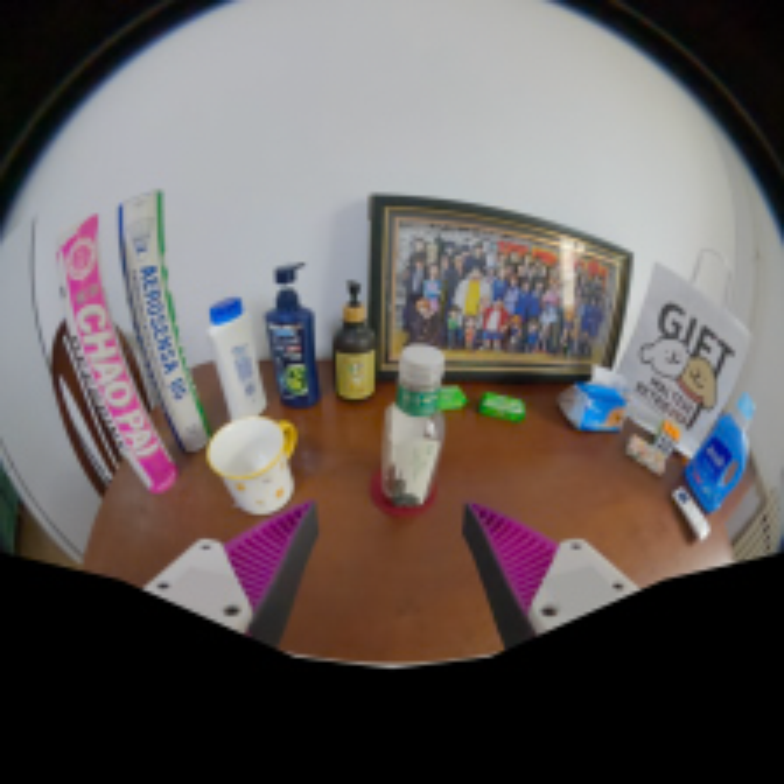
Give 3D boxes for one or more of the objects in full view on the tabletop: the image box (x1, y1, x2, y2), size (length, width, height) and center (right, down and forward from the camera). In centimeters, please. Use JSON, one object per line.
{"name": "white mug", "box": [206, 416, 298, 514], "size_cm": [16.4, 10.2, 8.9], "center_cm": [-15.7, 7.9, 36.8]}

